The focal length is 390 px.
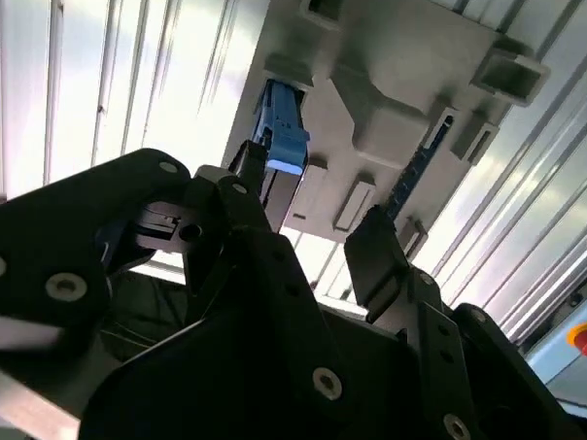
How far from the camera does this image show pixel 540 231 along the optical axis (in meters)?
0.398

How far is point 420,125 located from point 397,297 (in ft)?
0.320

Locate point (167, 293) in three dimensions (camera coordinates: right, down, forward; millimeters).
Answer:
(-466, 273, 1421)

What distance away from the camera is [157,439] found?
0.053 meters

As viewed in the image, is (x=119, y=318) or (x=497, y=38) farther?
(x=119, y=318)

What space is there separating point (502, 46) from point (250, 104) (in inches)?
7.94

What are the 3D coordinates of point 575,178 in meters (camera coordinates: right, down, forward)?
(0.269, -0.040, 0.366)

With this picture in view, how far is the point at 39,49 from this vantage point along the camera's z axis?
0.960 feet

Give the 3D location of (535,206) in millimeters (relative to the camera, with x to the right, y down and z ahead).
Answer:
(239, -14, 382)

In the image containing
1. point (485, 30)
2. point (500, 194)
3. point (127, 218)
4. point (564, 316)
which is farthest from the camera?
point (564, 316)

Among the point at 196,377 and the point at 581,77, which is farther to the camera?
the point at 581,77

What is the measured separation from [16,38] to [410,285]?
1.119ft

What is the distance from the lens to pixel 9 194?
35.8cm

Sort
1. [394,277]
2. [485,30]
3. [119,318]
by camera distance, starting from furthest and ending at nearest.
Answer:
[119,318]
[485,30]
[394,277]

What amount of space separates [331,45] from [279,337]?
27.3 cm

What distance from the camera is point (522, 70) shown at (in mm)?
279

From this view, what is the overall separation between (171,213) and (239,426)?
59 millimetres

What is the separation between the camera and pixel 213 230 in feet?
0.349

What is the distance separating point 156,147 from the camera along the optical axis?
0.338 m

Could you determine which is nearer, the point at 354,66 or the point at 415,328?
the point at 415,328

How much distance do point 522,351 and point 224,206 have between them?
1.670 feet

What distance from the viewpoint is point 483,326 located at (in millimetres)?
109

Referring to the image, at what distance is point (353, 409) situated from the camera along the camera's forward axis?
0.201 feet
